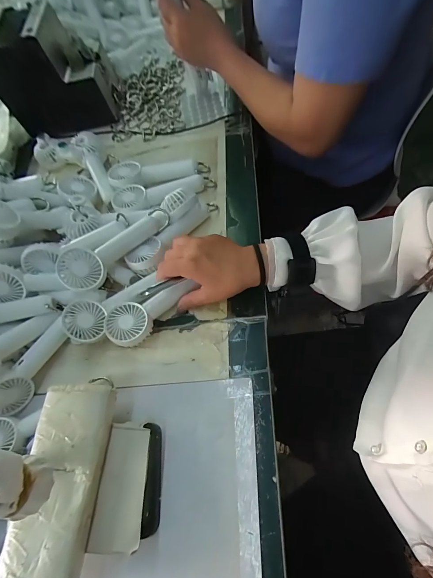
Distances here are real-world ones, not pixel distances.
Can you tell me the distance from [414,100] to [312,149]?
21.9cm

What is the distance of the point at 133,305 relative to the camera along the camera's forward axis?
40.1 centimetres

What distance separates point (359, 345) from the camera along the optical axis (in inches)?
19.17

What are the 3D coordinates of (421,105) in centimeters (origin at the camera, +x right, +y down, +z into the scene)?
(37.5, -32.1, 54.7)

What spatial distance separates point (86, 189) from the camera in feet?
1.82

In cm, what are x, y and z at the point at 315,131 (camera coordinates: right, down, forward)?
(16.3, -23.8, 49.4)

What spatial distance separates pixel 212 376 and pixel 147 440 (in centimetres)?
10.3

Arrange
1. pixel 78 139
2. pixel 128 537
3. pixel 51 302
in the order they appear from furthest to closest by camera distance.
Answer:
1. pixel 78 139
2. pixel 51 302
3. pixel 128 537

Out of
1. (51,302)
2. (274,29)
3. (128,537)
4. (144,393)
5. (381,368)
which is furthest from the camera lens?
(274,29)

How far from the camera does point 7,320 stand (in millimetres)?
424

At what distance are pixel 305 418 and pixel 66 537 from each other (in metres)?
0.39

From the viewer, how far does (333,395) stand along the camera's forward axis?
49.2cm

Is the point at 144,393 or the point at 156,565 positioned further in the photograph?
the point at 144,393

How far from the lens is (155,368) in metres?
0.38

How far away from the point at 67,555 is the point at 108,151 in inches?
25.07

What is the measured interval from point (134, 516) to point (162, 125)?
25.60 inches

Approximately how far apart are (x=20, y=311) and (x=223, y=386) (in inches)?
11.52

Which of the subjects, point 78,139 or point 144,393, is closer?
point 144,393

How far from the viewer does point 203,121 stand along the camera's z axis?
2.043 ft

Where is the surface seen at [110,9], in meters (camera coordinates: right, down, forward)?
(-0.234, -0.634, 0.858)

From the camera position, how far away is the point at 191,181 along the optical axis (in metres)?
0.52

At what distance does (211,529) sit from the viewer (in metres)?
0.26

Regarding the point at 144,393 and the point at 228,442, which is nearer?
the point at 228,442
